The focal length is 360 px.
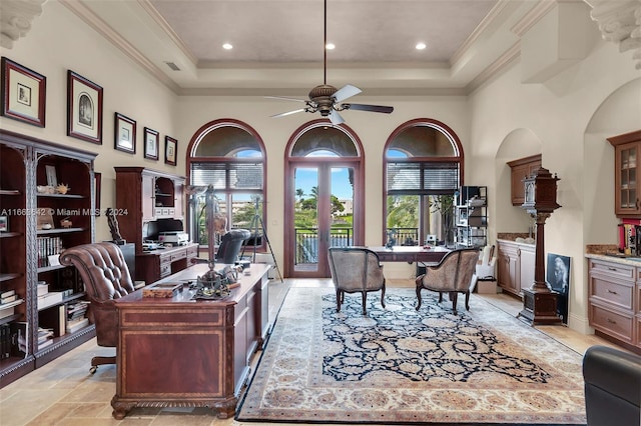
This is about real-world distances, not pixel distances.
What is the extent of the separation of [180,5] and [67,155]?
2.54 m

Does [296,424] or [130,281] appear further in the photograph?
[130,281]

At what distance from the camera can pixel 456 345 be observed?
3.81 meters

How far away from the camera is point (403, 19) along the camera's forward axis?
511 cm

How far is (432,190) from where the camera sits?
7664 mm

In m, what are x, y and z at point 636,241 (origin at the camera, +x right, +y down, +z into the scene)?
(3.41, 0.31, 3.87)

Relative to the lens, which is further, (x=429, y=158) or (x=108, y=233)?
(x=429, y=158)

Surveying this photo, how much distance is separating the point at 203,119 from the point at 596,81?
653cm

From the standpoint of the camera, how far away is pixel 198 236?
7.71 meters

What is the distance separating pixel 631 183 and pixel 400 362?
3.28m

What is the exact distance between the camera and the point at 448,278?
495 cm

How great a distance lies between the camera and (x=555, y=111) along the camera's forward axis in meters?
4.71

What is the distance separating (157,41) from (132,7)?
0.82 metres

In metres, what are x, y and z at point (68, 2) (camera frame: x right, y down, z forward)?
(-2.89, -2.41, 4.10)

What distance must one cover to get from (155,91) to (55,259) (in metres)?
3.90

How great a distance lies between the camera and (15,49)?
3416mm

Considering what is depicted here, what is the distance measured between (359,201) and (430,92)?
269 centimetres

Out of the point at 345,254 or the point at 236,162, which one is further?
the point at 236,162

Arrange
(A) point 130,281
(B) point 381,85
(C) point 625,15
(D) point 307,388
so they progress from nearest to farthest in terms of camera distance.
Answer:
(C) point 625,15 → (D) point 307,388 → (A) point 130,281 → (B) point 381,85

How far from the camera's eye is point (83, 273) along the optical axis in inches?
120

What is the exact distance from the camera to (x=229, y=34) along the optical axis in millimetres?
5613

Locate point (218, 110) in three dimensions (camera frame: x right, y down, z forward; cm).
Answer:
(-212, -214, 747)

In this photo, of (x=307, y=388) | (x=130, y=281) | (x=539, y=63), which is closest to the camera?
(x=307, y=388)
